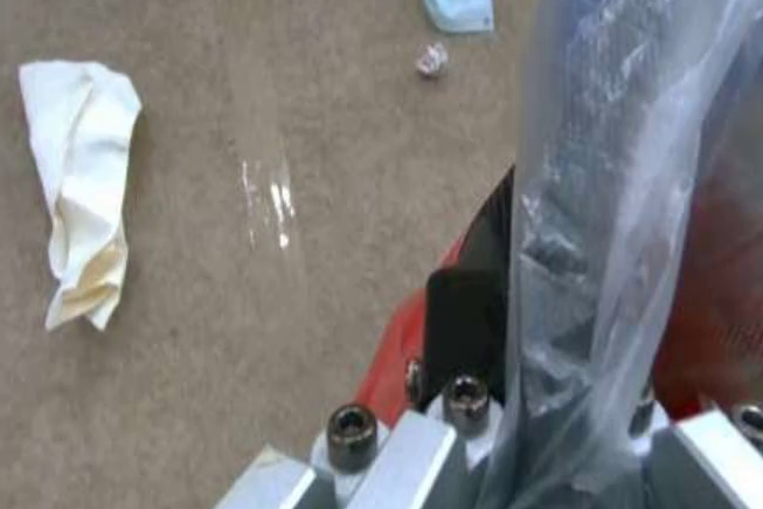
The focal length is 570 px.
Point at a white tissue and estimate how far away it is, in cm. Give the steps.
Location: (83, 105)
Edge pixels: (76, 63), (105, 324)
Size in pixels = √((105 - 76)² + (324 - 63)²) = 263 px
Real size ≈ 20.5 cm
Depth = focal length · real size / size in pixels = 570 · 20.5 / 263 = 44.4 cm
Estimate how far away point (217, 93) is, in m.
0.561
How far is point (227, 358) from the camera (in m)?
0.452
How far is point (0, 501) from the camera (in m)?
0.389
